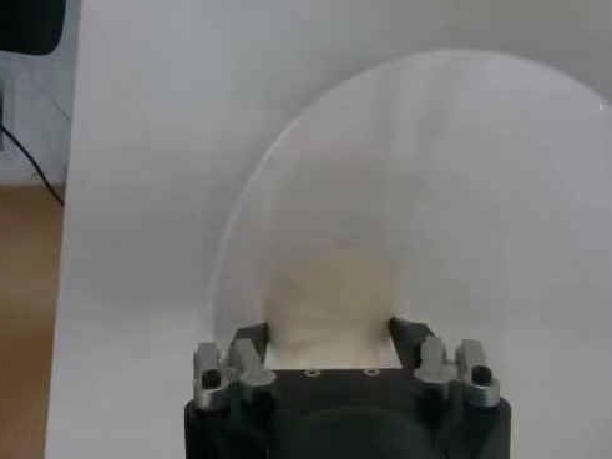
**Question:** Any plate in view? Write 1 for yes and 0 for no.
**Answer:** 1

